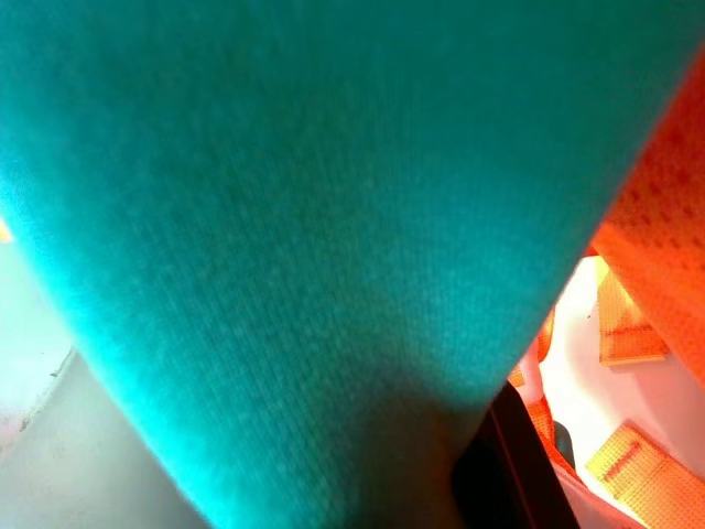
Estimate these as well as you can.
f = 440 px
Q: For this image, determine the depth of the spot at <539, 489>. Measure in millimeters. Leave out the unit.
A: 61
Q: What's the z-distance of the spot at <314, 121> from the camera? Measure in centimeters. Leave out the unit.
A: 5.0
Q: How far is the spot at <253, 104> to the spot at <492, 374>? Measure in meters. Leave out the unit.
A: 0.049
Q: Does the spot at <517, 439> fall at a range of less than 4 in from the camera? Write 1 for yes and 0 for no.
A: 1
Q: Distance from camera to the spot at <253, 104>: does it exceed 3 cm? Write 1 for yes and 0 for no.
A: 1
